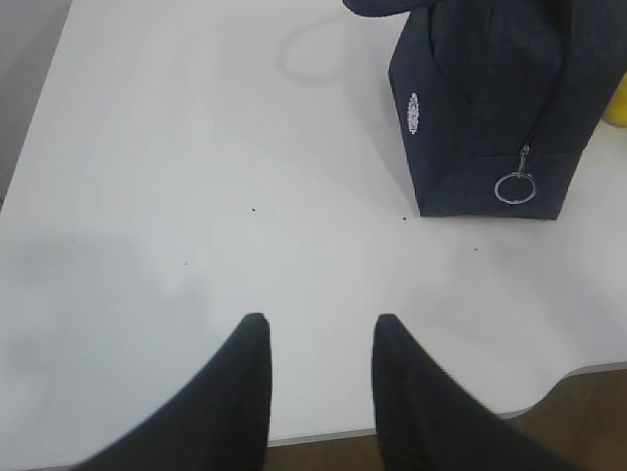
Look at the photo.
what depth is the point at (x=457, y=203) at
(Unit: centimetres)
From where the picture was taken, the point at (x=457, y=203) is about 42.5 centimetres away.
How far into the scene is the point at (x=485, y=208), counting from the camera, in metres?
The point at (x=485, y=208) has a depth from the camera of 0.427 metres.
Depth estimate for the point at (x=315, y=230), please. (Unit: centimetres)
Measured from the camera, the point at (x=315, y=230) is 45.0 centimetres away.
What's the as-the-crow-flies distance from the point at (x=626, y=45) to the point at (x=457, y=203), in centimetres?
Between the point at (x=626, y=45) and the point at (x=457, y=203), the distance is 16.3 centimetres.
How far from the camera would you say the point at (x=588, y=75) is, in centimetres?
The camera sees the point at (x=588, y=75) at a depth of 32.0 centimetres.
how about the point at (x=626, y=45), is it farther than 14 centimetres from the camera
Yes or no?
yes
